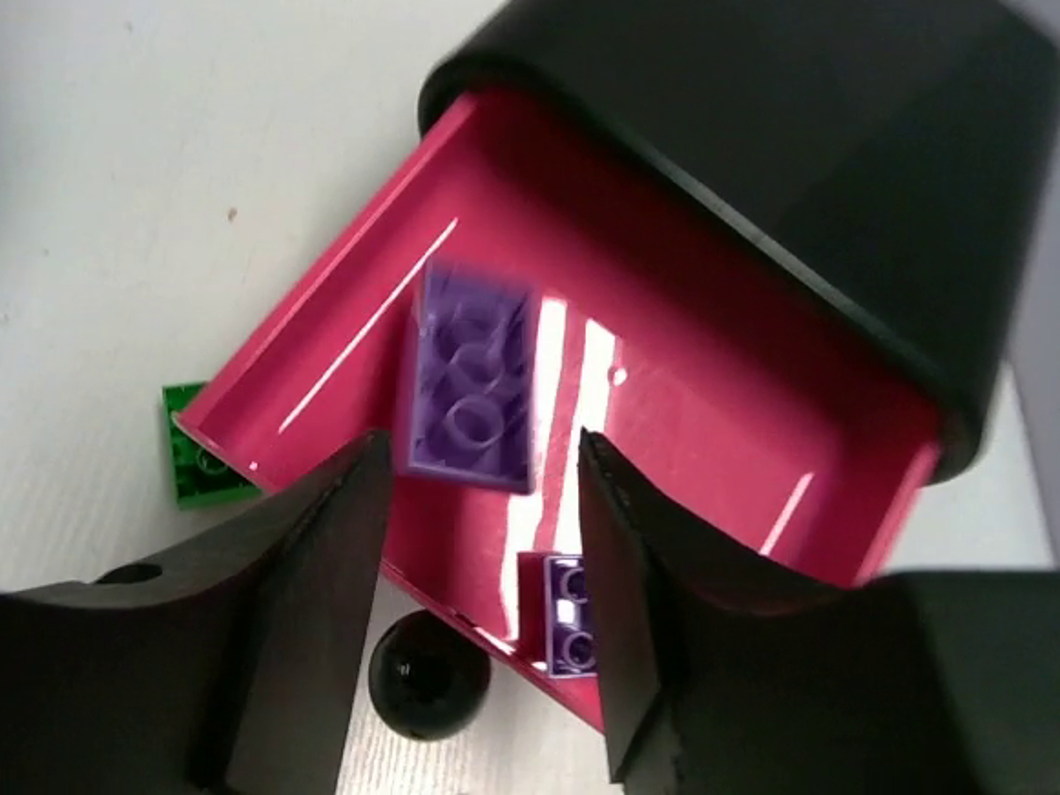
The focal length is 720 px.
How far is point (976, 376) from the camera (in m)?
0.194
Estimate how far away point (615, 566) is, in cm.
10.2
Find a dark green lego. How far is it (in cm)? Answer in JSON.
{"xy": [207, 484], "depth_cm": 27.5}
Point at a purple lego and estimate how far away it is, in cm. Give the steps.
Pixel: (466, 394)
Endpoints: (405, 377), (531, 380)
Size in the image = √((531 - 405)² + (380 - 377)²) = 126 px
Actual size ≈ 3.1 cm
Depth = focal length × actual size / size in the image = 720 × 3.1 / 126 = 17.7 cm
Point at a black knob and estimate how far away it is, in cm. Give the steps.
Pixel: (429, 677)
Endpoints: (377, 646), (473, 716)
Size in the image = √((473 - 377)² + (716 - 646)²) = 119 px
Actual size ≈ 3.0 cm
Depth = focal length × actual size / size in the image = 720 × 3.0 / 119 = 18.2 cm
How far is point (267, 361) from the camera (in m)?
0.185
